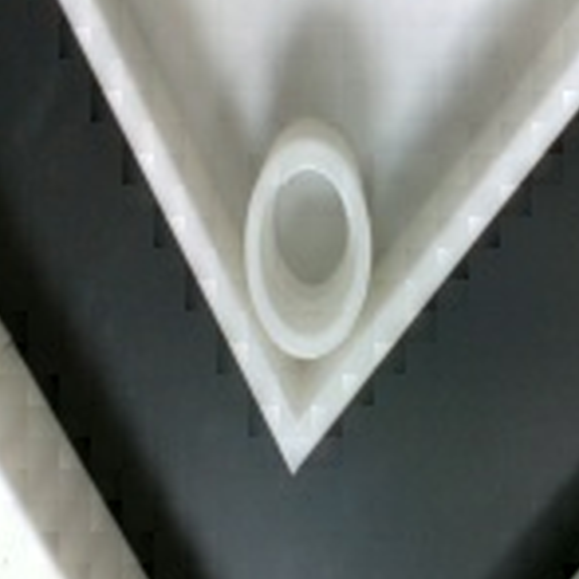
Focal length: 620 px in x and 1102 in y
Of the two, point (x=521, y=395) and point (x=159, y=155), which is closest to the camera? point (x=159, y=155)
What's the as-the-crow-flies distance from point (x=159, y=155) to point (x=57, y=514) (m)? 0.066
What distance is point (x=317, y=462) from the camera at (m)? 0.198
What's the length of the vector from point (x=317, y=462) to point (x=521, y=395) (m)? 0.066
What depth does the camera see point (x=143, y=198) at (m)? 0.189
